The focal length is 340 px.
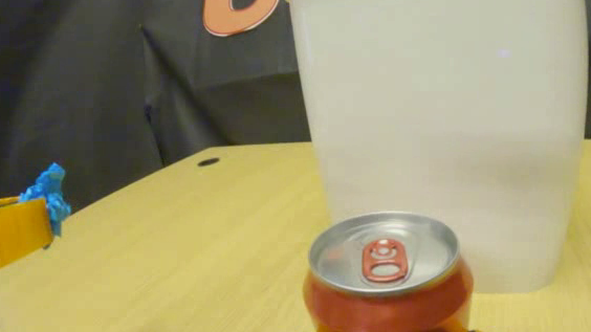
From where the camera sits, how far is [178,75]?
38.37 inches

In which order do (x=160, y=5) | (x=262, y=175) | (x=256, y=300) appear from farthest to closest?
(x=160, y=5) > (x=262, y=175) > (x=256, y=300)

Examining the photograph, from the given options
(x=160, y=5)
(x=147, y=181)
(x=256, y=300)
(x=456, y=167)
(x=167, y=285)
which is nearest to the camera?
(x=456, y=167)

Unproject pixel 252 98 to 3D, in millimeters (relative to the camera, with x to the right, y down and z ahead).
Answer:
(-121, -196, 863)

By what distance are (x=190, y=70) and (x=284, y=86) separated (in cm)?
35.0

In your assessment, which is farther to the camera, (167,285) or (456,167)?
(167,285)

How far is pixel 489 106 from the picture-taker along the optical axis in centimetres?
16.4

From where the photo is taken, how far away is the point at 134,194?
2.281ft

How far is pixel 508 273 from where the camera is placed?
19.2 centimetres

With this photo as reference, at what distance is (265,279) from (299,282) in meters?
0.034

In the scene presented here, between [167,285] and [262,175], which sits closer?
[167,285]

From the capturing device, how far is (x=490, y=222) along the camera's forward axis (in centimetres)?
18.9

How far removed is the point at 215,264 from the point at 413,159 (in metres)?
0.241

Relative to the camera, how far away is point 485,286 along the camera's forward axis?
204 millimetres

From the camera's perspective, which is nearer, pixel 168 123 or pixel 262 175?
pixel 262 175

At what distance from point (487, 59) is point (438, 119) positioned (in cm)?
5.1

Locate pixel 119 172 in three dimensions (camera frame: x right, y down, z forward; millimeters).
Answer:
(-577, 6, 974)

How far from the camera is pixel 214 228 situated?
1.400 ft

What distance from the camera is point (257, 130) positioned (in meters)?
0.893

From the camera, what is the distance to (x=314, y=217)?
39.8 cm

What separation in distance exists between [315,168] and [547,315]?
1.543ft

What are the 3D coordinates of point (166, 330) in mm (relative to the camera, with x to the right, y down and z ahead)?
(-123, 149, 241)

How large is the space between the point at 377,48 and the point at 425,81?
0.037 metres
